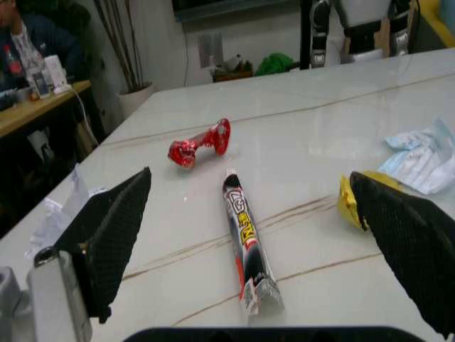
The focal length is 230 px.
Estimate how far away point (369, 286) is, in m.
0.234
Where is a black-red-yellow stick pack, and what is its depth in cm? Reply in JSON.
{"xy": [245, 238], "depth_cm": 26.9}
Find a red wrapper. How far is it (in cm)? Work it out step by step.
Position in the image: (200, 143)
Opposite edges: (172, 160), (230, 133)
Span in pixels = √((230 − 172)² + (160 − 133)²) = 64 px
True span ≈ 11.8 cm
Distance = focal length × true span ÷ span in pixels = 230 × 11.8 ÷ 64 = 42.4 cm
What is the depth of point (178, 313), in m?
0.245
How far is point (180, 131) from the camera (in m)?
0.604
